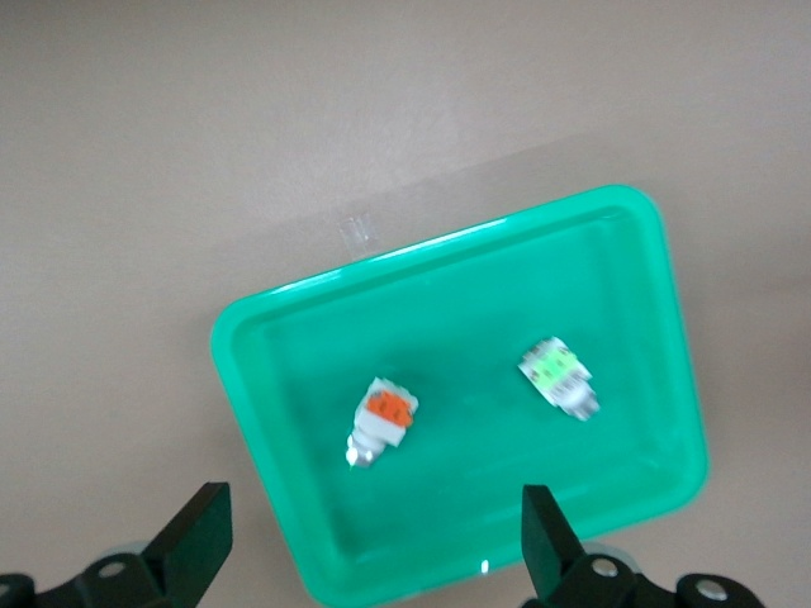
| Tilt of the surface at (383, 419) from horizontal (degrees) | 6 |
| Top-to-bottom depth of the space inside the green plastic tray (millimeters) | 29 |
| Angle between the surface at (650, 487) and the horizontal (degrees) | 62 |
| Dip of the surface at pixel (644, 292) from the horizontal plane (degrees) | 69 |
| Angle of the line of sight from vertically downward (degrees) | 10 |
